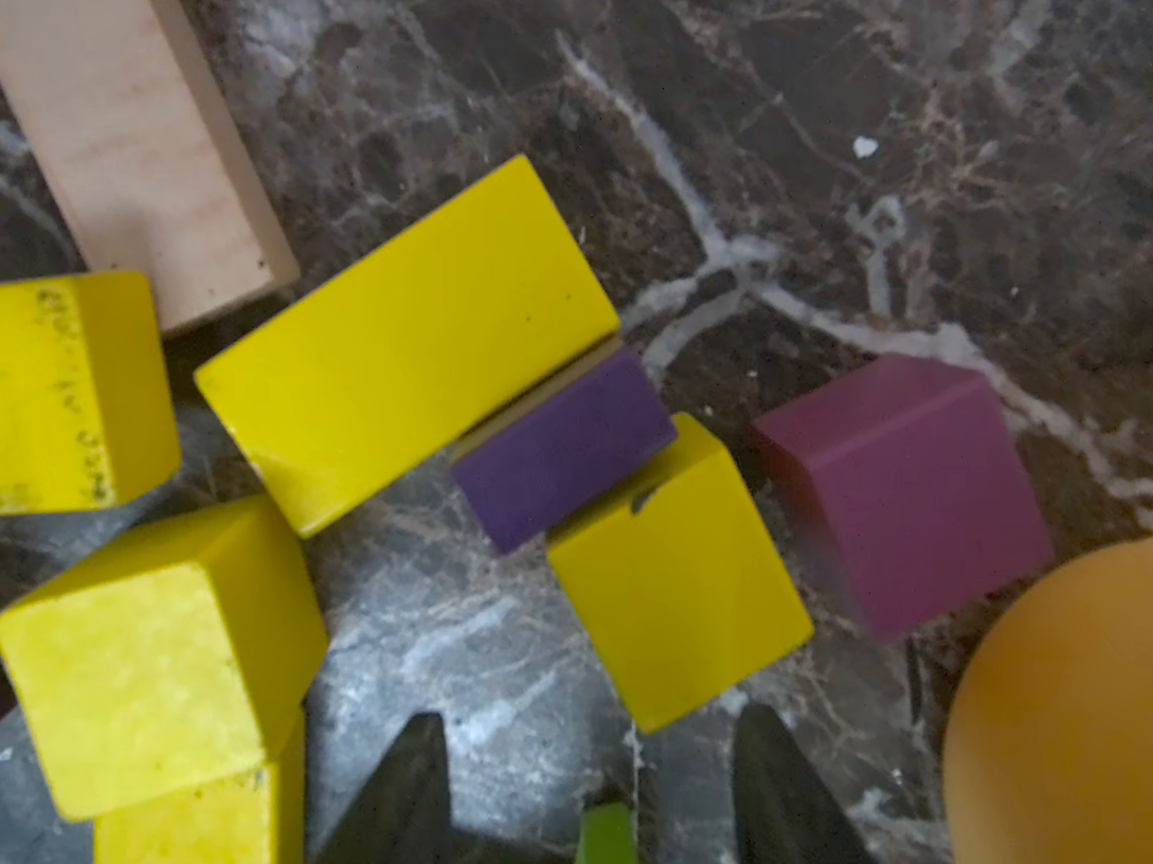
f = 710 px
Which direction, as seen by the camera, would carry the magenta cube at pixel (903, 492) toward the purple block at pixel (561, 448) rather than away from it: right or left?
left
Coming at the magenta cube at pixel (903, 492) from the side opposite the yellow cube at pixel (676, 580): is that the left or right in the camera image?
right
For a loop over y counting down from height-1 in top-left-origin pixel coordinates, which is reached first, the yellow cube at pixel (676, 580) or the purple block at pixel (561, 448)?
the yellow cube
